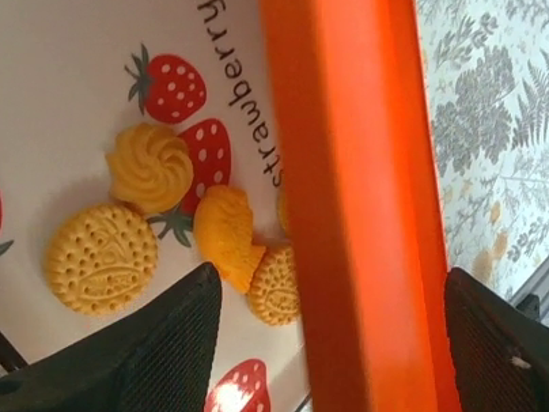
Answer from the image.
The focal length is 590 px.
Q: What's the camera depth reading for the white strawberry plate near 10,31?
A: 22.9 centimetres
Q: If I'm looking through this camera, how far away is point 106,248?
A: 25.6 centimetres
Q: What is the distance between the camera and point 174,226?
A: 29.1 centimetres
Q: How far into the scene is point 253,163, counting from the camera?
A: 32.0 centimetres
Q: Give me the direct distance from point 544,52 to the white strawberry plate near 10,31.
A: 51.2 centimetres
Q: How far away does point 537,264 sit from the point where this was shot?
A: 62.9 centimetres
